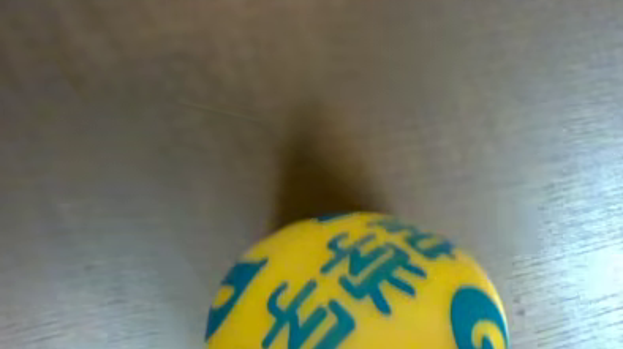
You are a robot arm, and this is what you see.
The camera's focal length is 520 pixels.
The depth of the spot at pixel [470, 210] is 11.1 centimeters.
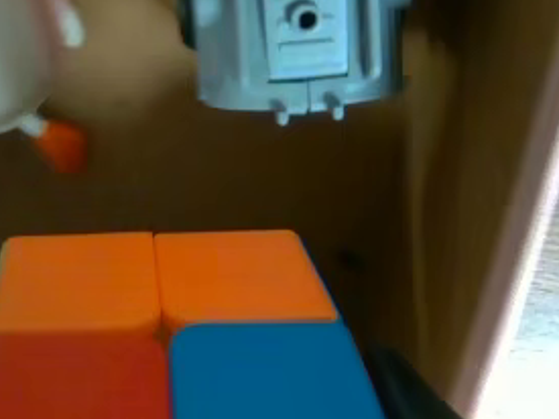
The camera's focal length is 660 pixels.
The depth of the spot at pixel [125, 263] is 9.6 centimeters.
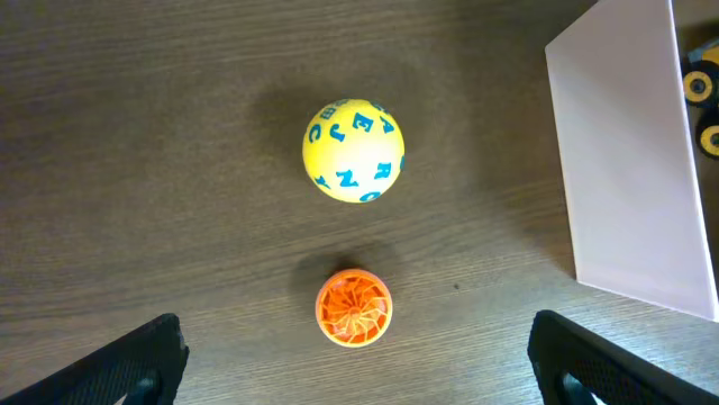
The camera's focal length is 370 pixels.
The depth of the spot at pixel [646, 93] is 19.7 centimeters.
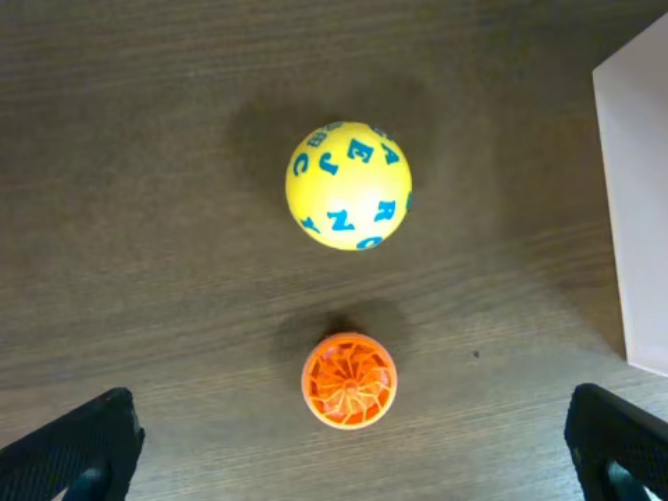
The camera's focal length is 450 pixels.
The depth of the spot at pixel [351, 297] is 27.1 centimeters.
